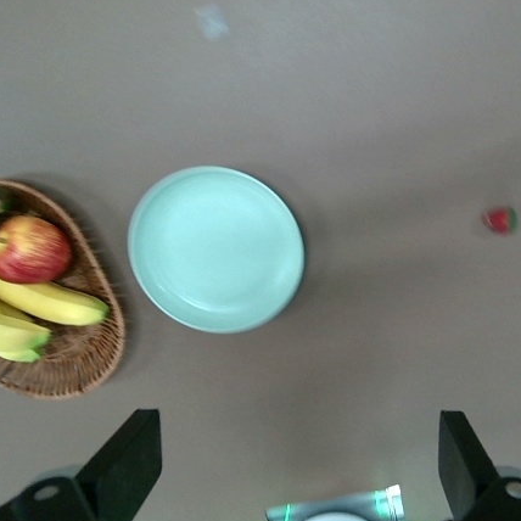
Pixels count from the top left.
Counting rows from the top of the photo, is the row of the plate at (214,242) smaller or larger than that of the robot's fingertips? smaller
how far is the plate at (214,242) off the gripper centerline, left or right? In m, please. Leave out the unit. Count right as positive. -0.128
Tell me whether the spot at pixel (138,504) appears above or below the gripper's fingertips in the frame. below
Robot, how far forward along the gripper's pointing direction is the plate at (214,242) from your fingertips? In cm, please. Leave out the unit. 39.7
